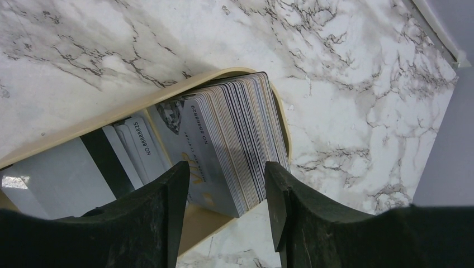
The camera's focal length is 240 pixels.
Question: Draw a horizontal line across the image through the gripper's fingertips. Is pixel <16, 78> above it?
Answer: Yes.

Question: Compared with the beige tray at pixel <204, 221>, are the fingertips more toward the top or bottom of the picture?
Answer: Top.

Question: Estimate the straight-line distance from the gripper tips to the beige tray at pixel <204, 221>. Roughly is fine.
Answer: 0.06 m.

